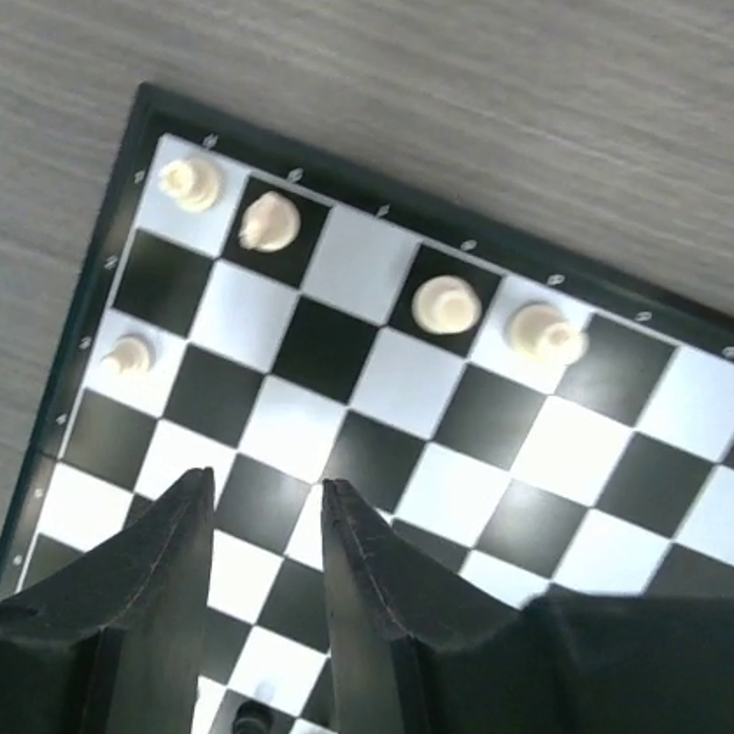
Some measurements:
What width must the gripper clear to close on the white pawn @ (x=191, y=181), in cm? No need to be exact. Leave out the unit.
2
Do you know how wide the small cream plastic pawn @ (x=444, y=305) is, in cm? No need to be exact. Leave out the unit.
2
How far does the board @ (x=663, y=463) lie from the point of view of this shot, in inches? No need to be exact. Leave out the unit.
9
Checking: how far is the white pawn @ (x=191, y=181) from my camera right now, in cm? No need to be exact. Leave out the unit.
23
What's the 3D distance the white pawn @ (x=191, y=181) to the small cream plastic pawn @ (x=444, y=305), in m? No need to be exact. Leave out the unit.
0.09
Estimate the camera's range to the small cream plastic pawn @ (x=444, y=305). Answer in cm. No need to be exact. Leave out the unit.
23
